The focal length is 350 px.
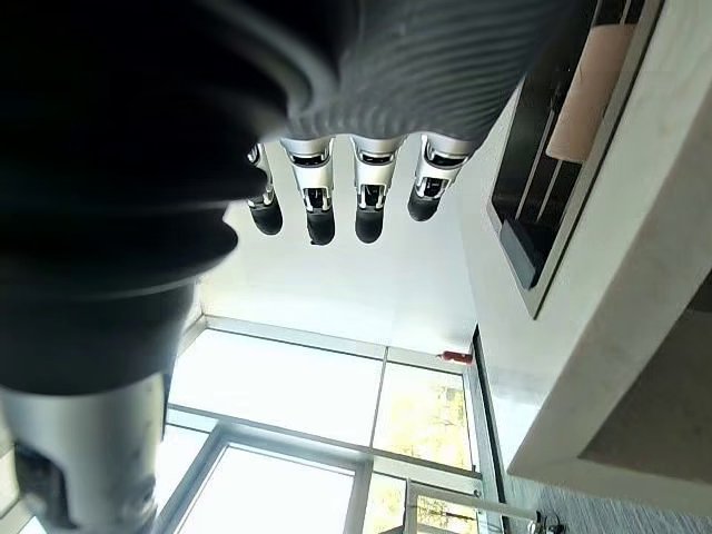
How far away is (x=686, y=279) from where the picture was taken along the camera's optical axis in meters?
0.24

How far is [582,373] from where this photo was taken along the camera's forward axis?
0.30 metres

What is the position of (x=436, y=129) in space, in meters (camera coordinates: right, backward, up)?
(0.026, -0.092, 0.041)

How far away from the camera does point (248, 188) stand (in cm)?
6.7

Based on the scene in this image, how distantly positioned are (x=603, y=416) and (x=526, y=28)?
1.175 feet

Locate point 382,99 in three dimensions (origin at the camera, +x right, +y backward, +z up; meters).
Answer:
(0.010, -0.082, 0.044)

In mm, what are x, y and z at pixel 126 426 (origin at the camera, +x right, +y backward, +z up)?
(-36, -60, -24)

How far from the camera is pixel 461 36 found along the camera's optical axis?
0.07m

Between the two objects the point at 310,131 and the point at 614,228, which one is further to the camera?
the point at 614,228

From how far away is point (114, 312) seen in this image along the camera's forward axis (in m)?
0.05

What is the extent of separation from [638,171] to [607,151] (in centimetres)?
5.8

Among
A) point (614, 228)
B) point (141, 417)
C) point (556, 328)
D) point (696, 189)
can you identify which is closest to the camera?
point (141, 417)

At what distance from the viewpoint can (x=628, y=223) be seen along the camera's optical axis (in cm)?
25.8

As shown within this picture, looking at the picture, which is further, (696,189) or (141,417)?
(696,189)

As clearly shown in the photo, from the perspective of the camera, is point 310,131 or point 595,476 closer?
point 310,131

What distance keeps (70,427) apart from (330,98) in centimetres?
8.1

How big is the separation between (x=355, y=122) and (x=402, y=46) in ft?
0.08

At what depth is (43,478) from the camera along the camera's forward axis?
0.06m

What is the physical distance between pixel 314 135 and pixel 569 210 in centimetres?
35.6

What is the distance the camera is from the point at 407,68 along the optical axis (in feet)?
0.24

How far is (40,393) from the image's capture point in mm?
50

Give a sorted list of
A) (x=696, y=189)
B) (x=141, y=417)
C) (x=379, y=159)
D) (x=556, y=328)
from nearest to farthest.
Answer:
(x=141, y=417) < (x=379, y=159) < (x=696, y=189) < (x=556, y=328)

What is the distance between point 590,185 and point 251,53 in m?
0.37
